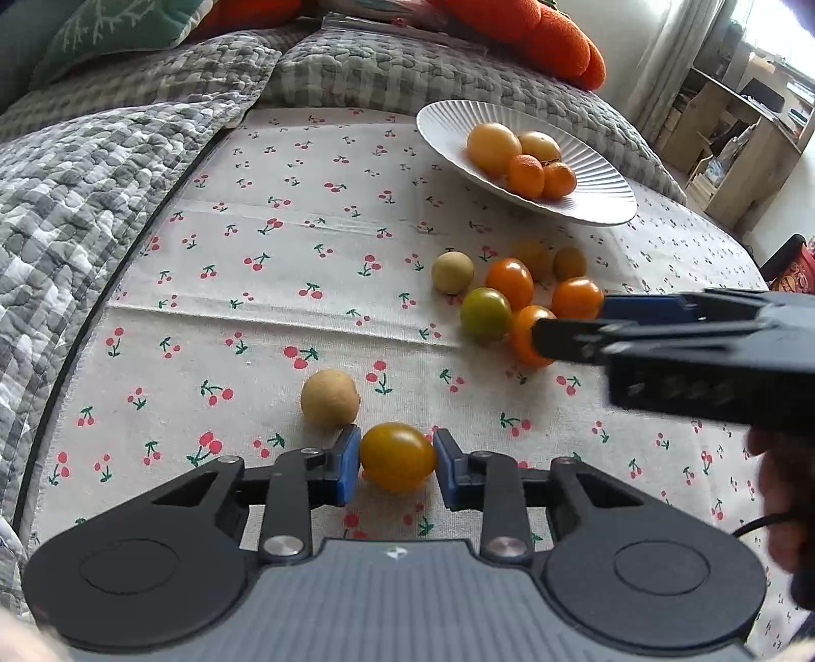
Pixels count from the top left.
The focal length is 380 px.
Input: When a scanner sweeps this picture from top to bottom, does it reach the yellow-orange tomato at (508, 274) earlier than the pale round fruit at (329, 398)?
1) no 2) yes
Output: 2)
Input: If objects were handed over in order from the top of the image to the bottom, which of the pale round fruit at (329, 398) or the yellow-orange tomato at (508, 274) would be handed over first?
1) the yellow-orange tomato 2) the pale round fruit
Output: 1)
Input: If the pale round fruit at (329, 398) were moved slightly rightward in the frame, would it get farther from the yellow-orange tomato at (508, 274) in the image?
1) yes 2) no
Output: 2)
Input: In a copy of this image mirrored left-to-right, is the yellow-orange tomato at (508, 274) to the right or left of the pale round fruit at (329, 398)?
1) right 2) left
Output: 2)
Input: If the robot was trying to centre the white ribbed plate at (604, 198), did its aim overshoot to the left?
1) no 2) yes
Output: 2)
